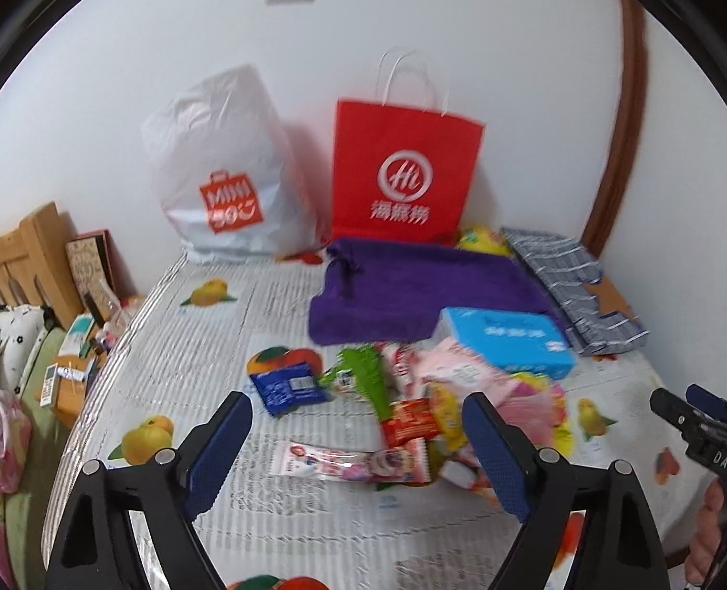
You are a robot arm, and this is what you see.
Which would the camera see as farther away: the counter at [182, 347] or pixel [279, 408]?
My answer is the counter at [182, 347].
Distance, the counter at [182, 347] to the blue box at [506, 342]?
I'd say 14.3 in.
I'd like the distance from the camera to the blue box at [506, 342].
That's 10.8 in.
